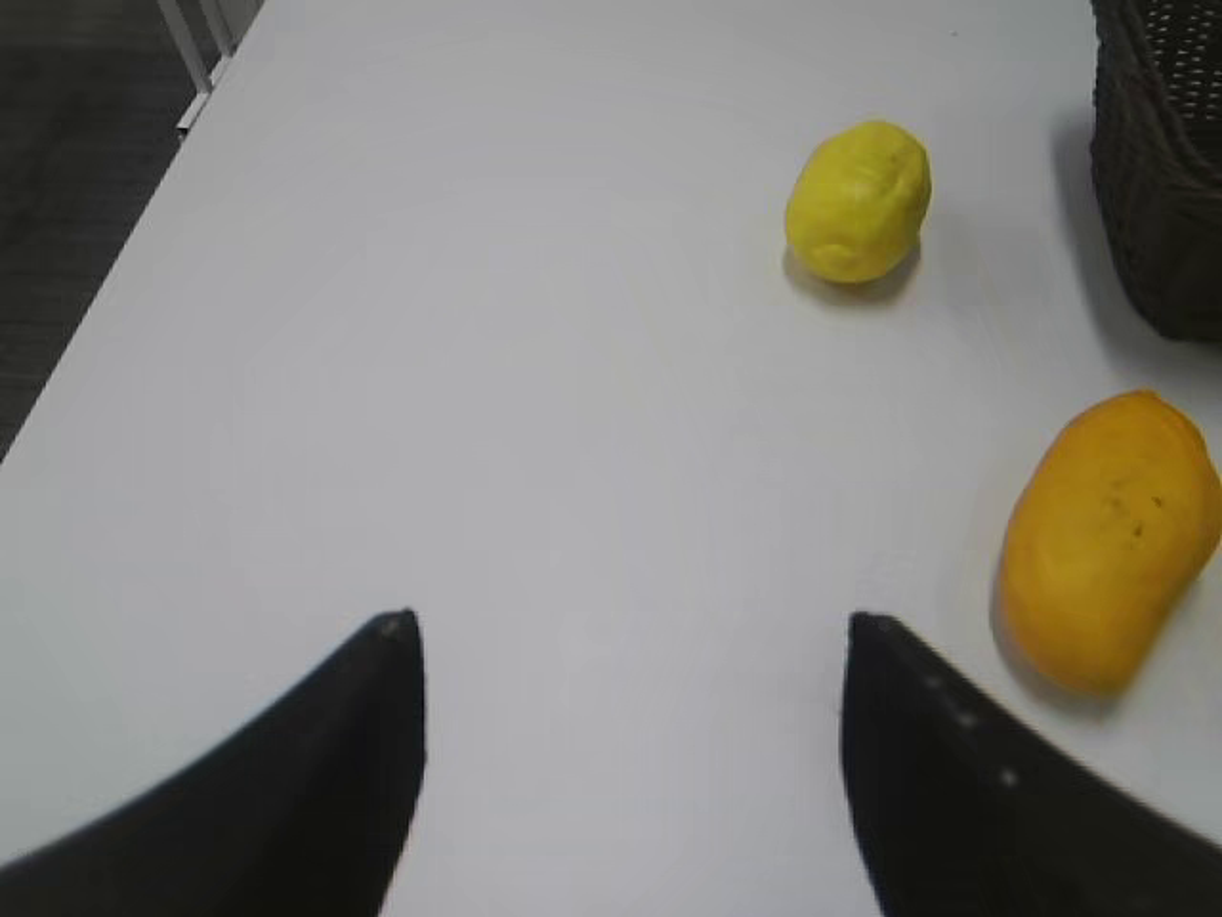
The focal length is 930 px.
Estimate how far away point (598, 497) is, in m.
0.415
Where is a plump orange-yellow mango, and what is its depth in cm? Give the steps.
Pixel: (1108, 537)
Endpoints: (1025, 665), (1186, 417)
Span in pixels = sqrt((1186 - 1025)**2 + (665 - 417)**2) = 296 px
Actual span ~ 11.4 cm
Depth = focal length * actual span / span in pixels = 930 * 11.4 / 296 = 35.8 cm
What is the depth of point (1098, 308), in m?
0.464
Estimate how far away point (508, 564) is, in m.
0.398
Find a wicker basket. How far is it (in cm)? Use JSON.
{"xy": [1163, 161], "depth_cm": 38.3}
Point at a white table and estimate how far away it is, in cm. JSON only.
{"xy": [518, 383], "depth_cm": 45.2}
